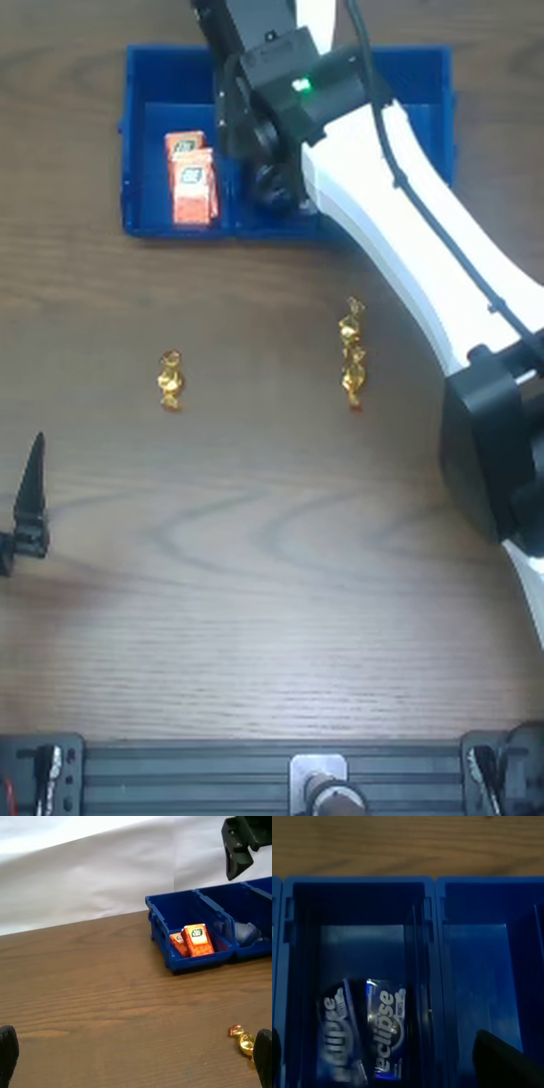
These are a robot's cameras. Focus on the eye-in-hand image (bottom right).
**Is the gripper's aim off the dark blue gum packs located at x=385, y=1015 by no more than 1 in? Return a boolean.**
False

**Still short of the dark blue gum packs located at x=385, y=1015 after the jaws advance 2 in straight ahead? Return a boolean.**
True

